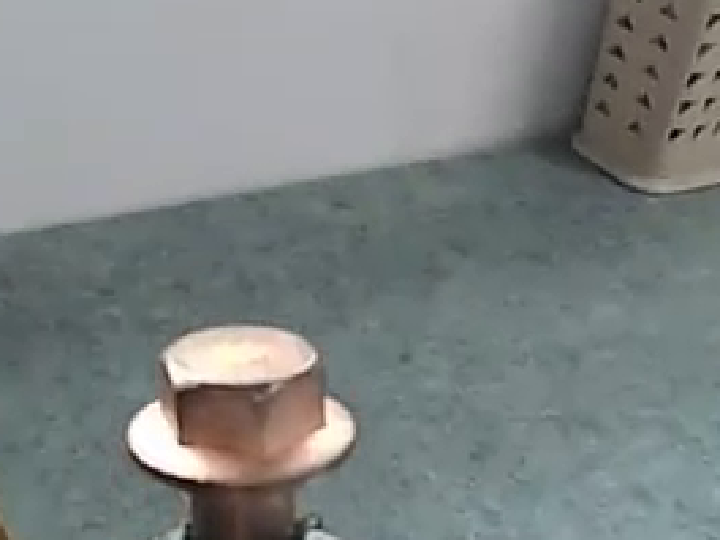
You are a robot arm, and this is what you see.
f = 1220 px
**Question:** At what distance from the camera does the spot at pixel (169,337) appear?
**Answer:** 0.494 m

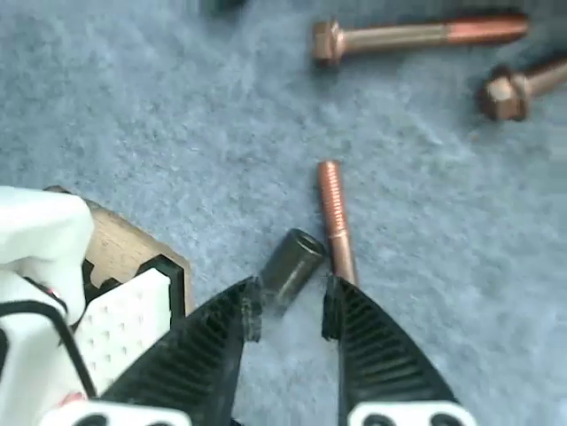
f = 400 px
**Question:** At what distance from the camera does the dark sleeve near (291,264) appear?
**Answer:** 0.160 m

